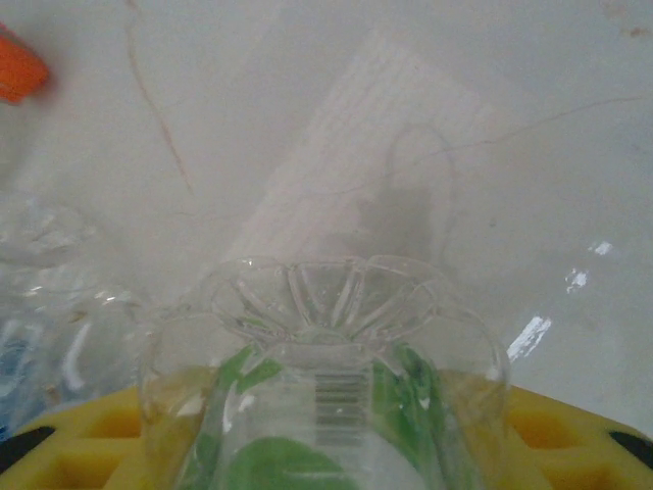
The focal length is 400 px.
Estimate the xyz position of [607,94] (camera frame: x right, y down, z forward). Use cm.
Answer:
(9.8, -5.2, 13.7)

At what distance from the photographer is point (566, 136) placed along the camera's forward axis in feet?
0.46

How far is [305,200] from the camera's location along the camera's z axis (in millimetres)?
157

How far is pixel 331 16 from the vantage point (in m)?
0.15

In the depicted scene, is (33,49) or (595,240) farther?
(33,49)

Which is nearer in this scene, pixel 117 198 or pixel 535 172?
pixel 535 172

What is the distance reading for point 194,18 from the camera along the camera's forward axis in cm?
15.9

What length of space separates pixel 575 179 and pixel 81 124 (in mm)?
197

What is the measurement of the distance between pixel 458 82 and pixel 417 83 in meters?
0.01

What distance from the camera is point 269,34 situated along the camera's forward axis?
154 millimetres

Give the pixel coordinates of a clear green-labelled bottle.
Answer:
[324,357]

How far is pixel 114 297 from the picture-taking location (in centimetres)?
17.3

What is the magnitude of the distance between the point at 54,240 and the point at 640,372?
240 millimetres

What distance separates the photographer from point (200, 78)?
16.0 centimetres

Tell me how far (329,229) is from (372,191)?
0.02 metres

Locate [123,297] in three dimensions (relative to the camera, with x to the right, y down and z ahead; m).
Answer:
(-0.087, 0.023, 0.172)

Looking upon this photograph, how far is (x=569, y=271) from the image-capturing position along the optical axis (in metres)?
0.14

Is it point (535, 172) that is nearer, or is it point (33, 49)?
point (535, 172)
